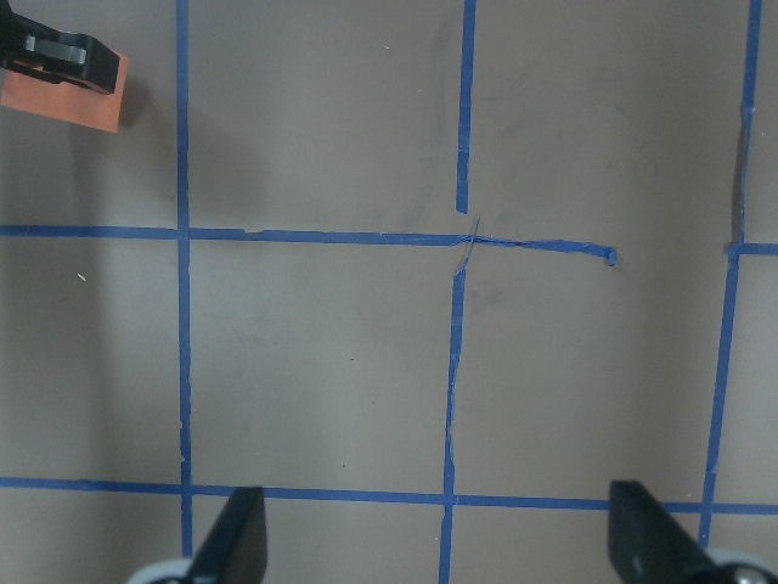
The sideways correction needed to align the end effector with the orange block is 25 cm left.
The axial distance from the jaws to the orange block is 28 cm.
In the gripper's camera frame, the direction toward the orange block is up.
